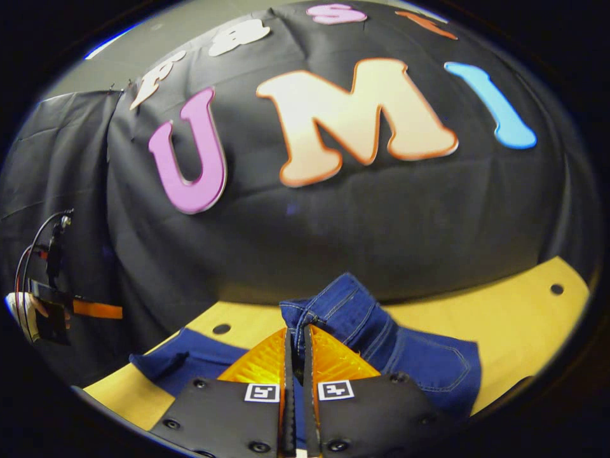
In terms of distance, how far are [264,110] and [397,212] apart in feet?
1.346

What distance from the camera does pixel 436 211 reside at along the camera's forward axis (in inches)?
14.87

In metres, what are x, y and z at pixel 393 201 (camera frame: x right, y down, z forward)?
(0.191, -0.068, 0.404)

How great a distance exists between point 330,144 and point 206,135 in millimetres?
350

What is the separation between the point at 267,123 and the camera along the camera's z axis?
1.380 feet

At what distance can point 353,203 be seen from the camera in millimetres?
433

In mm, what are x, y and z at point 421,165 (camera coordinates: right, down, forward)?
(243, -152, 354)

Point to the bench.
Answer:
[514,317]

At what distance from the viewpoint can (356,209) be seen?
435 mm

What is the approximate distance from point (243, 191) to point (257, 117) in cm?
22.1

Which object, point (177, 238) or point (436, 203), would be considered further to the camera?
point (177, 238)

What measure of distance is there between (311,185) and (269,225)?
0.160 metres

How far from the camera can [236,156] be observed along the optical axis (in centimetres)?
47.4

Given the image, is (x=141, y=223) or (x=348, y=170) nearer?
(x=348, y=170)

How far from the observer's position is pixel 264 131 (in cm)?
43.4

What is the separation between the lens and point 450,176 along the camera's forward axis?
0.341m

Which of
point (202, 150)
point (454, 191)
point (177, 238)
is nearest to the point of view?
point (454, 191)

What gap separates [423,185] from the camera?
0.371m

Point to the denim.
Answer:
(374,331)
